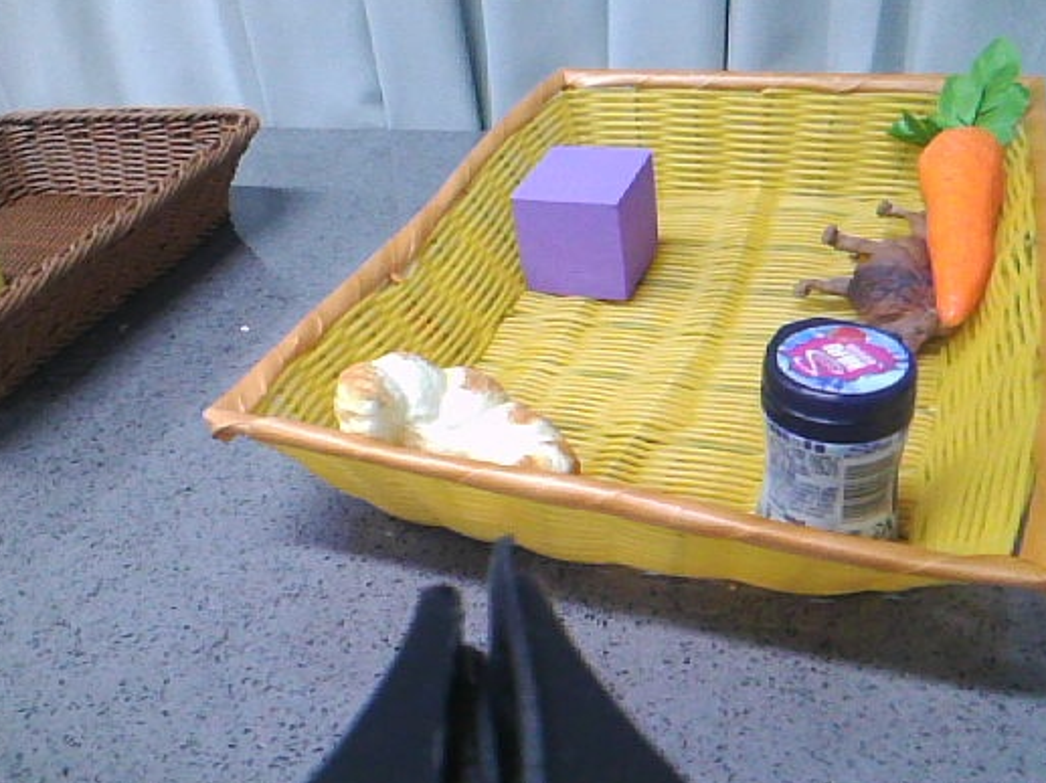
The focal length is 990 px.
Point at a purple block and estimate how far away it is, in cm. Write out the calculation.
Pixel: (583, 219)
Opposite edges: (584, 146), (584, 296)
Span in pixels = 296 - 146 = 150 px
Real span ~ 8.3 cm
Distance from the camera = focal length * real span / span in pixels = 990 * 8.3 / 150 = 54.8 cm
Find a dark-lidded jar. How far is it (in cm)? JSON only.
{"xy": [836, 427], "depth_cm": 31.9}
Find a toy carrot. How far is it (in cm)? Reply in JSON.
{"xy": [962, 207], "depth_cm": 46.9}
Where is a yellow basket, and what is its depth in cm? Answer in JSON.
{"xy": [409, 472], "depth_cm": 34.6}
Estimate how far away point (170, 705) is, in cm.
34.7
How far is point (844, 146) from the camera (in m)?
0.593
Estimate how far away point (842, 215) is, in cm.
58.7
